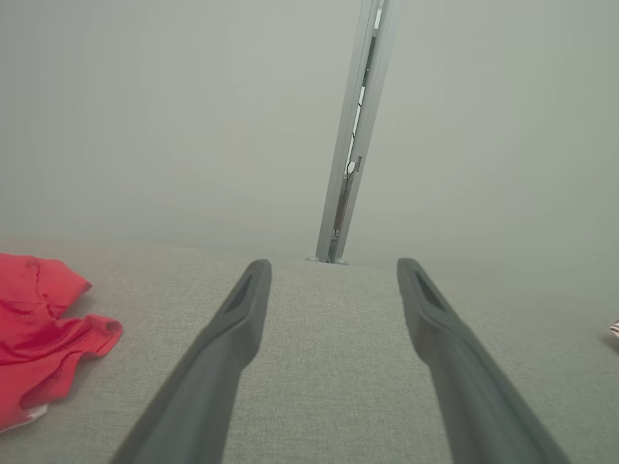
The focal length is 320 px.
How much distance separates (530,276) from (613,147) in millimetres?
362

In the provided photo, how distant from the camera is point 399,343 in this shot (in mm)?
311

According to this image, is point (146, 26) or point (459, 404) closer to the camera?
point (459, 404)

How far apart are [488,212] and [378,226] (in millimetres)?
271

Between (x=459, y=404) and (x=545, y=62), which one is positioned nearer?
(x=459, y=404)

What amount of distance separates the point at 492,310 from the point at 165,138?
66.5 cm

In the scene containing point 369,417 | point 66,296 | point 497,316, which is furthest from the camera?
point 497,316

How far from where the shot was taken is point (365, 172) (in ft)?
2.328

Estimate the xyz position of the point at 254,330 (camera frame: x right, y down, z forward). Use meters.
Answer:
(-0.014, 0.025, 0.082)

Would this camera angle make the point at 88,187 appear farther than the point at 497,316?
Yes

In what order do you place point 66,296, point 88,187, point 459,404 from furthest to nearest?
1. point 88,187
2. point 66,296
3. point 459,404

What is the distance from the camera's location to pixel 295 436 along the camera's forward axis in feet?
0.688

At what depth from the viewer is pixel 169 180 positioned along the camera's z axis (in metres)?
0.698

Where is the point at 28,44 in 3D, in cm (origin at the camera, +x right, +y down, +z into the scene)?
(-50.9, -34.0, 60.2)

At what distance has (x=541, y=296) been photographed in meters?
0.490

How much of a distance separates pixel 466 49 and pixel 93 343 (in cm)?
75.5

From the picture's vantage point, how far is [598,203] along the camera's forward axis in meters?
0.716

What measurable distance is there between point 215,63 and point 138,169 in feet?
0.878

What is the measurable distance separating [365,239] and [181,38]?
548mm

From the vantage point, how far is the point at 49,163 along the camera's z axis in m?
0.684

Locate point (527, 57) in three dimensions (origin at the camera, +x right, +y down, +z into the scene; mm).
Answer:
(446, -361, 615)

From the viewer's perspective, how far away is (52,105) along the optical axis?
2.107ft

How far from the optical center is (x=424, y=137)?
677 millimetres
